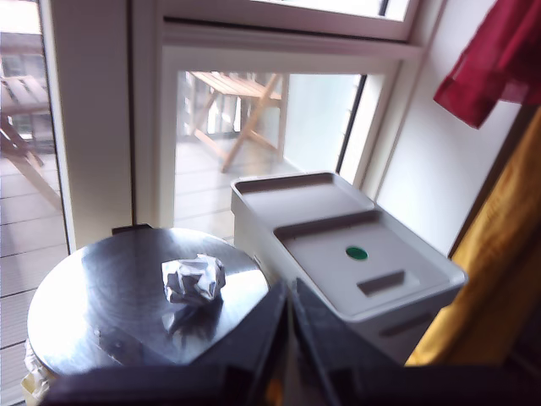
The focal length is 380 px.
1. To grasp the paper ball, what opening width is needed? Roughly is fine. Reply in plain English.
Width-wise, the paper ball comes in at 3 inches.
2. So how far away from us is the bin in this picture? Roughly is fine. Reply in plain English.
The camera sees the bin at a depth of 20 inches.
